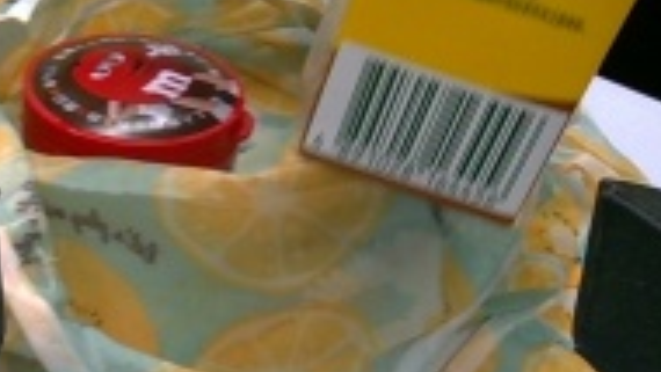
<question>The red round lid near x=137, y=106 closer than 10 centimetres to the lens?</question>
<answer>No.</answer>
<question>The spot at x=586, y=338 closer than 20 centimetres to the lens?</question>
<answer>Yes.</answer>
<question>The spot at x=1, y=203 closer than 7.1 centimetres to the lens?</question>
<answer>No.</answer>
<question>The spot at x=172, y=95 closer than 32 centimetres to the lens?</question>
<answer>Yes.</answer>
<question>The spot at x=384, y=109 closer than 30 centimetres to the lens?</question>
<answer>Yes.</answer>
